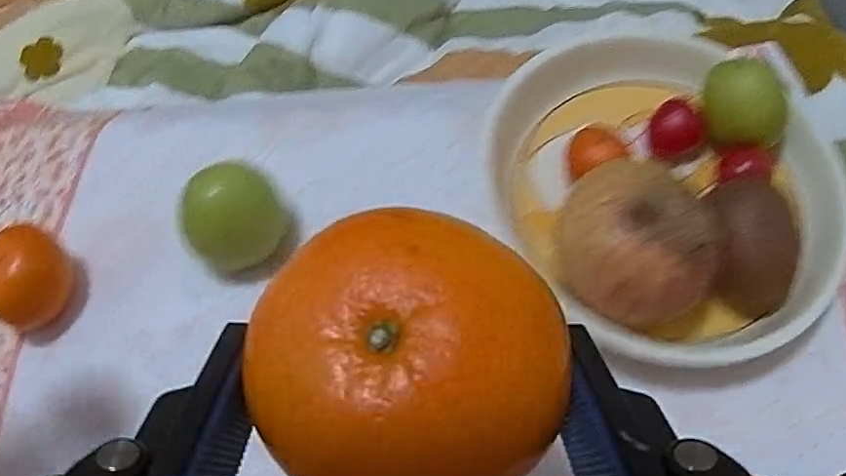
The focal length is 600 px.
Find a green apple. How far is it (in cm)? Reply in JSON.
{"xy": [233, 215], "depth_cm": 27.2}
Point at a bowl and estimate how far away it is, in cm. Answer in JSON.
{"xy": [553, 79], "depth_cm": 32.5}
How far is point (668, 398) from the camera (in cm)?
23.8
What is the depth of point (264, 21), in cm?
72.2
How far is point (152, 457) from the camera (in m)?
0.07
